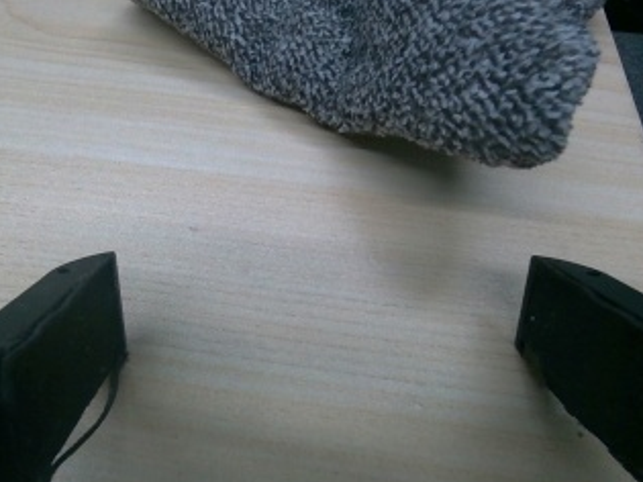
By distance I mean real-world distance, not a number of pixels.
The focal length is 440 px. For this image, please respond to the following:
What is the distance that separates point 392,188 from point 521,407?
0.061 m

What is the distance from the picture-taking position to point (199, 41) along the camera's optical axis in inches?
5.24

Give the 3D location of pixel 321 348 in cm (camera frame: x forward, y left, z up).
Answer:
(10.1, 0.0, -2.4)

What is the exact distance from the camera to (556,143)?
8.6 cm

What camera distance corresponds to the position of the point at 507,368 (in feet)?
0.340

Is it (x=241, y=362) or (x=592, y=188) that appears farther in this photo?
(x=592, y=188)

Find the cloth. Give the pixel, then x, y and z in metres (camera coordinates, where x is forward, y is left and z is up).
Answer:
(401, 60), at (0.099, -0.017, 0.039)

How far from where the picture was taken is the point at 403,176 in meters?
0.126

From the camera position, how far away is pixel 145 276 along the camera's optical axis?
10.5 cm

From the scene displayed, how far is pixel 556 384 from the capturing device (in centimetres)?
8.6

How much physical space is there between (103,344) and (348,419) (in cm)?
5.3

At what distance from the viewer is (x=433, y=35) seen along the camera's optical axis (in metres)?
0.092

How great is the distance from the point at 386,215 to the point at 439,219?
0.014 meters

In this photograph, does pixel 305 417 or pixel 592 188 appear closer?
pixel 305 417

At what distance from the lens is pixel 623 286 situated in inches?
3.12

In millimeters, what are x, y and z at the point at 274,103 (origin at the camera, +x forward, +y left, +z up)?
(135, 15, 42)

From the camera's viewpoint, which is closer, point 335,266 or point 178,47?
point 335,266

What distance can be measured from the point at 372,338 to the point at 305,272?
0.022m
